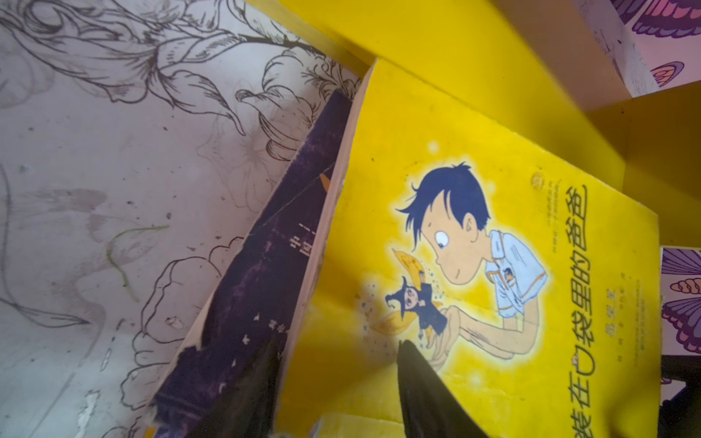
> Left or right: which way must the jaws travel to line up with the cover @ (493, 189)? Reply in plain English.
For alignment with the cover @ (493, 189), the direction of travel is right.
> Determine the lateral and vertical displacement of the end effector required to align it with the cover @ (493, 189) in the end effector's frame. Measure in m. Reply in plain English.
To center the cover @ (493, 189) on the tool axis, the gripper moves 0.08 metres to the right and 0.04 metres up.
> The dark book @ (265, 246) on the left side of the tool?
Yes.
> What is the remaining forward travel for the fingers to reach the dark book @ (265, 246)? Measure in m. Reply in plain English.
The gripper's remaining advance to be level with the dark book @ (265, 246) is 0.03 metres.
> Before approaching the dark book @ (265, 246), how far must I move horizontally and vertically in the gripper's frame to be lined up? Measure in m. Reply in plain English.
In the tool frame, pointing the fingers straight at the dark book @ (265, 246) calls for a shift of 0.03 metres to the left and 0.03 metres up.
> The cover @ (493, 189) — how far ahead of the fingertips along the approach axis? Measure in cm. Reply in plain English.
The forward distance from the fingertips along the approach axis to the cover @ (493, 189) is 5 centimetres.
